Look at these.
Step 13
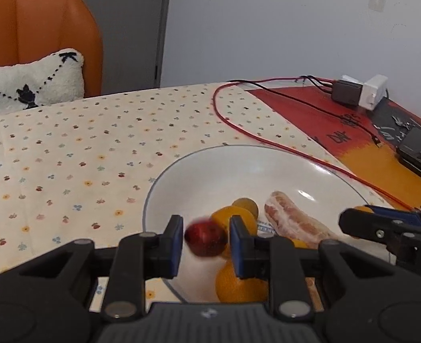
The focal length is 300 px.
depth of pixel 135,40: 174 cm.
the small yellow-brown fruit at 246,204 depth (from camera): 25 cm.
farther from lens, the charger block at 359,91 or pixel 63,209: The charger block at 359,91.
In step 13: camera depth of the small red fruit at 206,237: 14 cm.
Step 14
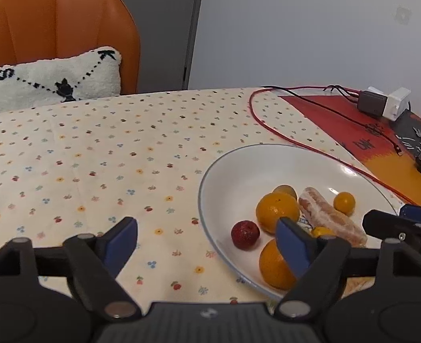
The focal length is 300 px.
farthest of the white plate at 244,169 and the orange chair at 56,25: The orange chair.
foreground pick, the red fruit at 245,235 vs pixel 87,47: The red fruit at 245,235.
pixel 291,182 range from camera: 33 cm.
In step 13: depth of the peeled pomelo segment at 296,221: 25 cm.
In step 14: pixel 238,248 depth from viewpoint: 25 cm.
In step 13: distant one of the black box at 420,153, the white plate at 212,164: The black box.
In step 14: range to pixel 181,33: 183 cm.
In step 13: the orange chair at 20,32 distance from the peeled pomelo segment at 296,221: 83 cm.
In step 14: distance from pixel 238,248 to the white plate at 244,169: 9 cm.
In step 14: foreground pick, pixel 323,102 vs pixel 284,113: Pixel 284,113.
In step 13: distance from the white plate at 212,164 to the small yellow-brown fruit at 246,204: 6 cm.
